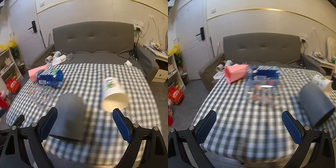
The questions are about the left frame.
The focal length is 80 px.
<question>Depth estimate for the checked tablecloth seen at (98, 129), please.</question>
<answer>170 mm or so.</answer>
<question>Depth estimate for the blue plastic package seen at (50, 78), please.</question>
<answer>259 mm or so.</answer>
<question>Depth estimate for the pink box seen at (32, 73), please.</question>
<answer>312 mm or so.</answer>
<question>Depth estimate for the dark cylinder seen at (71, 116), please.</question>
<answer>145 mm or so.</answer>
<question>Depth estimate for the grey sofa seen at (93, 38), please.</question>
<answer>937 mm or so.</answer>
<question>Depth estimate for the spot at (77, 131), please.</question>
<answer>130 mm or so.</answer>
